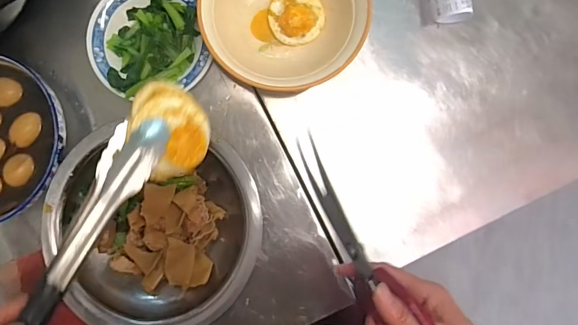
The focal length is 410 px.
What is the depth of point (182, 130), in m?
0.402
